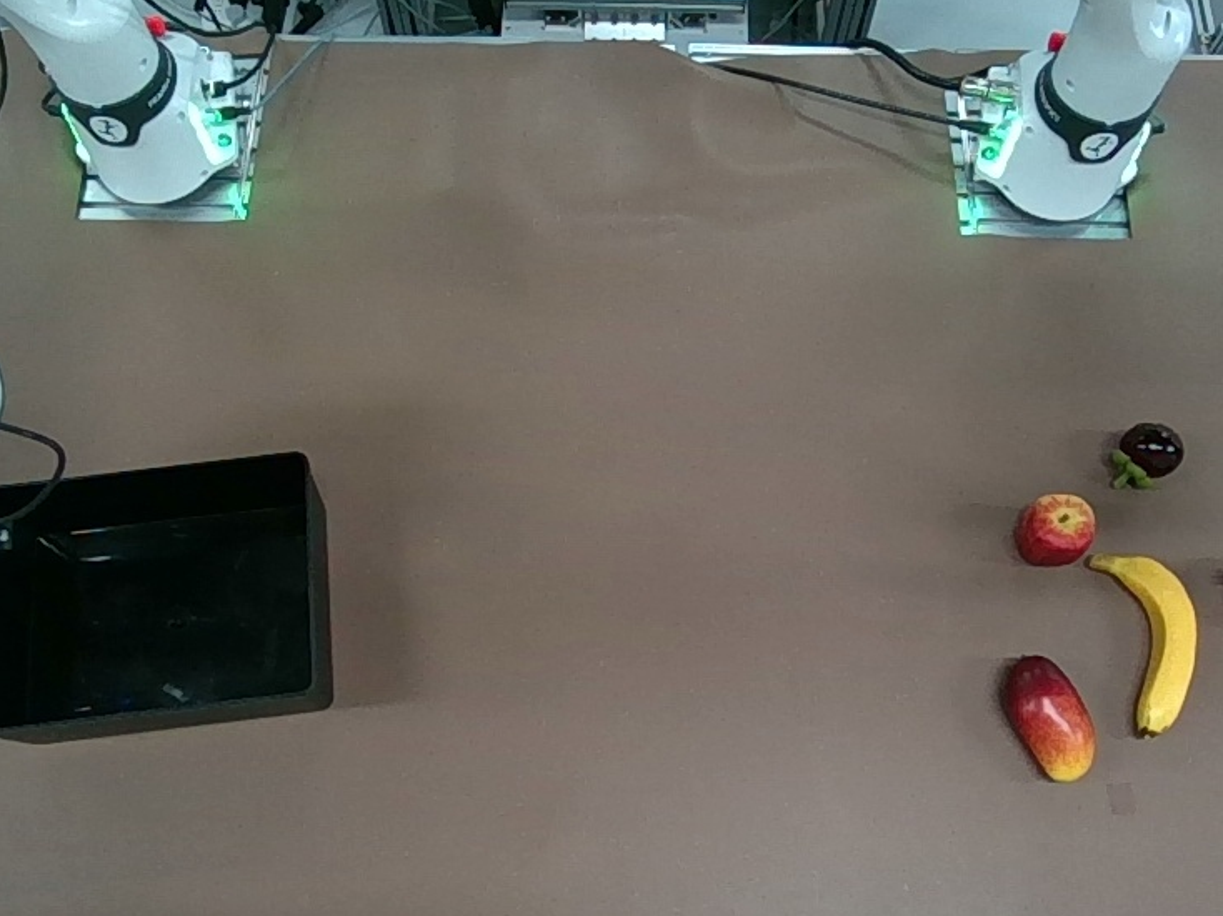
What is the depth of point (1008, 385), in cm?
119.0
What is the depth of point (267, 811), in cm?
104.0
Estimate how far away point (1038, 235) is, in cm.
125.1
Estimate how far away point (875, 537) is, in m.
1.134
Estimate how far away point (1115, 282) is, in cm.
123.0
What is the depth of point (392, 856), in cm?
102.7
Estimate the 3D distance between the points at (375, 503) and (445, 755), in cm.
27.9
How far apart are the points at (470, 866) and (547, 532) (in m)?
0.347
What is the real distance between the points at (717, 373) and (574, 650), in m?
0.351
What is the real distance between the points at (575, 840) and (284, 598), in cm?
38.4
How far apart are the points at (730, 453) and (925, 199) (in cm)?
40.3
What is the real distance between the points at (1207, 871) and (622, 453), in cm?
70.0
